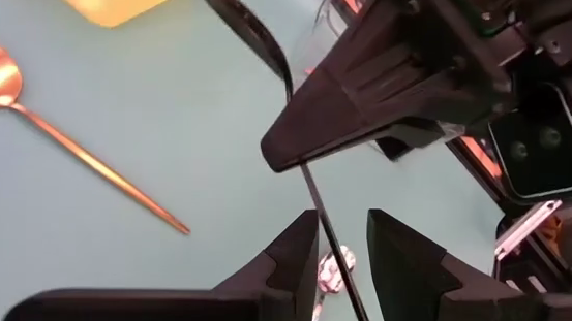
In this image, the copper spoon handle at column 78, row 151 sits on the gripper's left.
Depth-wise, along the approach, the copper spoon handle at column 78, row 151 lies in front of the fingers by 140 mm.
